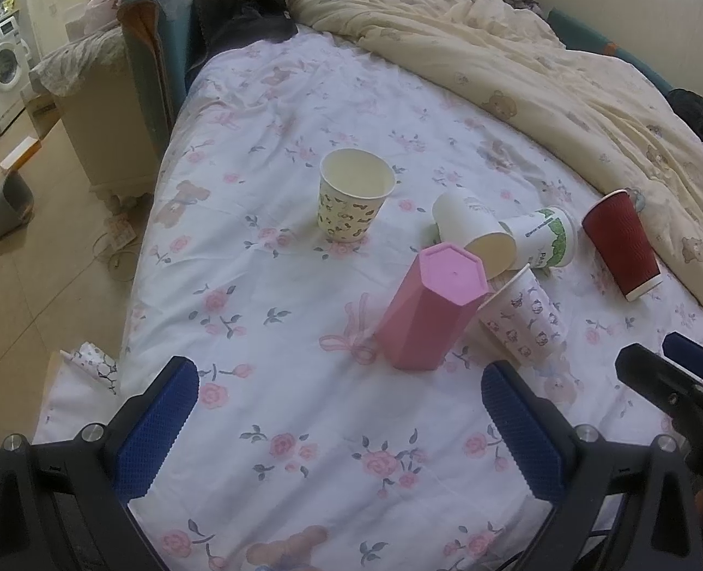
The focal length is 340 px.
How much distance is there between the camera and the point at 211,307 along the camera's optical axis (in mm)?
256

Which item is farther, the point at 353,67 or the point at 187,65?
the point at 353,67

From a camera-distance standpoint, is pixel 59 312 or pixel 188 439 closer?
pixel 188 439

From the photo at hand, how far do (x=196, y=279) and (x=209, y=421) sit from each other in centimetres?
12.0

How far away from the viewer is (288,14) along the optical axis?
77.2 centimetres

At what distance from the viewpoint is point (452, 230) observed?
0.982ft

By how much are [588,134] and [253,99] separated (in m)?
0.566

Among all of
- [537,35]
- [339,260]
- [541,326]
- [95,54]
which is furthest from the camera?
[537,35]

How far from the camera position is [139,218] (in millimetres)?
875

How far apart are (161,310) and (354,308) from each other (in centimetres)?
16.1

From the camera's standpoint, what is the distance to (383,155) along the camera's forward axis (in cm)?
41.4

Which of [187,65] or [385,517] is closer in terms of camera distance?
[385,517]

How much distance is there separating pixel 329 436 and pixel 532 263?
254mm

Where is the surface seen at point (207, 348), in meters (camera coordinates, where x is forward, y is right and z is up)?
(0.237, -0.109, -0.050)

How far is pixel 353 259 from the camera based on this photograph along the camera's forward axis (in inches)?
12.42

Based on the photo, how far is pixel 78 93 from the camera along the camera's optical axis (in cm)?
47.4

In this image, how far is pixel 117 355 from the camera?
0.672 m

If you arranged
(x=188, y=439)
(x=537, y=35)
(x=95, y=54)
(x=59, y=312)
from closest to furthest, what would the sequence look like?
(x=188, y=439)
(x=95, y=54)
(x=59, y=312)
(x=537, y=35)

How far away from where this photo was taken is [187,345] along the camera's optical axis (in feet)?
0.754

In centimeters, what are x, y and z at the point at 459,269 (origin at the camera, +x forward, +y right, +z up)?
(21.3, 7.1, 1.0)

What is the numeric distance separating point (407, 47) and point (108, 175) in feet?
2.793

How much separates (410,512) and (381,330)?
145 millimetres

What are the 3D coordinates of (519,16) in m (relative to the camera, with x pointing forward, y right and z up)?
(0.857, 0.667, 1.021)
